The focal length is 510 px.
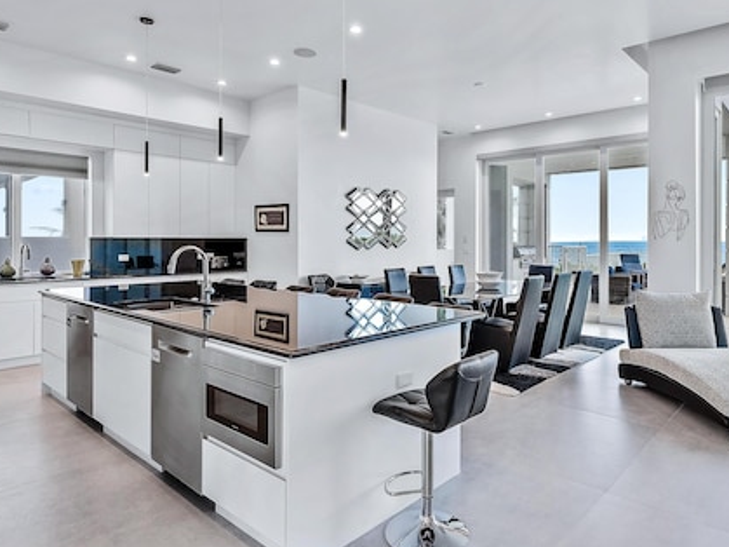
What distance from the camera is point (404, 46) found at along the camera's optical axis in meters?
5.38

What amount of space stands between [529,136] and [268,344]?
26.0 feet

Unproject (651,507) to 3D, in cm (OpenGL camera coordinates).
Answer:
(145, -117, -259)

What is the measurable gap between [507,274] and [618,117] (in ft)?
10.9

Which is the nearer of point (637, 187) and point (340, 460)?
point (340, 460)

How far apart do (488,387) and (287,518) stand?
3.21 ft

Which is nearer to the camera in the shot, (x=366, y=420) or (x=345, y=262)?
(x=366, y=420)

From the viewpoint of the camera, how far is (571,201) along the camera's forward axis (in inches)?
330

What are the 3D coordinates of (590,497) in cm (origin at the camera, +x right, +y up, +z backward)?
(119, -116, -271)

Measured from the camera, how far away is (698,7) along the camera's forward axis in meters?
4.25

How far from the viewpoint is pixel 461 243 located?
9.72m

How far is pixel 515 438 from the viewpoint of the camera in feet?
11.4

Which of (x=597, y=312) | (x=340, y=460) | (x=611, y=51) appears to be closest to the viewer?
(x=340, y=460)

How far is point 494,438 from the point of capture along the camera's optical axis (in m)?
3.49

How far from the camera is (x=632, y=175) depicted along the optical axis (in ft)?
25.5

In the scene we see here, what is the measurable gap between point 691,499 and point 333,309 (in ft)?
7.10

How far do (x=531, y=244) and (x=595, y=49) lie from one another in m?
4.18

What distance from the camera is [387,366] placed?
2.49 metres

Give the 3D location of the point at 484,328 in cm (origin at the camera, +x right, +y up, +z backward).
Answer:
(124, -55, -524)

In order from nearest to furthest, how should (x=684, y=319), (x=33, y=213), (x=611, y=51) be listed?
1. (x=684, y=319)
2. (x=611, y=51)
3. (x=33, y=213)

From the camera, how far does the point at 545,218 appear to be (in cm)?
867

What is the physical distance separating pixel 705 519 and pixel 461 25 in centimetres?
435

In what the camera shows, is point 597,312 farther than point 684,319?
Yes
